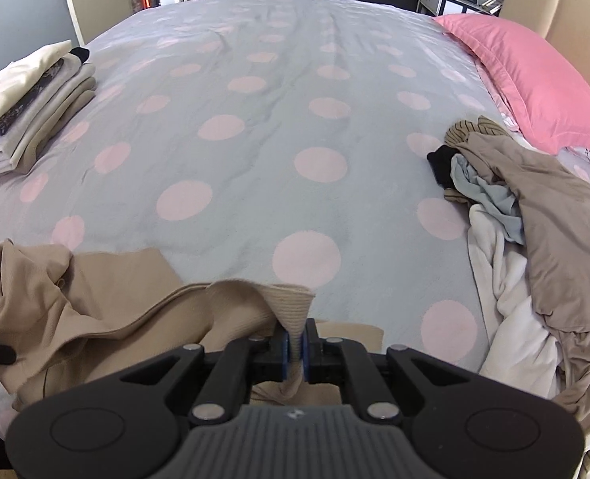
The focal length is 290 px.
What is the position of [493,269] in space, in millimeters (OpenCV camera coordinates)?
(232, 32, 291)

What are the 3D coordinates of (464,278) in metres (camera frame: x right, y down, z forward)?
(0.199, 0.043, 0.307)

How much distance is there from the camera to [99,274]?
0.283 meters

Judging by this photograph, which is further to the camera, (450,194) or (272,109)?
(272,109)

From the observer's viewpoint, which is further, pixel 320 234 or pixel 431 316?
pixel 320 234

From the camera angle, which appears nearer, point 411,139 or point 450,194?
point 450,194

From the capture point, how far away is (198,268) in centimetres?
30.4

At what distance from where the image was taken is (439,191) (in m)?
0.380

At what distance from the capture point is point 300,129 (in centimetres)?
43.6

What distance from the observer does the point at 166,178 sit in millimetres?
372

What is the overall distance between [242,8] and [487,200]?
43.45 inches

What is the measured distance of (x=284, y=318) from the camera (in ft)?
0.383

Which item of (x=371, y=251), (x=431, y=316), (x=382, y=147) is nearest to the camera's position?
(x=431, y=316)

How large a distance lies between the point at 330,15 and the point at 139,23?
807 millimetres

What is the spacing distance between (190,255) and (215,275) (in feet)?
0.126

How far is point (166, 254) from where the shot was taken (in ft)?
1.018

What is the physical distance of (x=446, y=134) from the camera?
1.497 ft

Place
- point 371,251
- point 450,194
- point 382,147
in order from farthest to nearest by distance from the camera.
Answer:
1. point 382,147
2. point 450,194
3. point 371,251

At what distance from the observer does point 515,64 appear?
21.08 inches

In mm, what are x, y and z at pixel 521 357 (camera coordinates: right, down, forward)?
(232, 117, 220)

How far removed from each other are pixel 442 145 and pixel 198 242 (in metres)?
0.375

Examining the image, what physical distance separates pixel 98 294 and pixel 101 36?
4.235 feet

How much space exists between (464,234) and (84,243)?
1.608ft
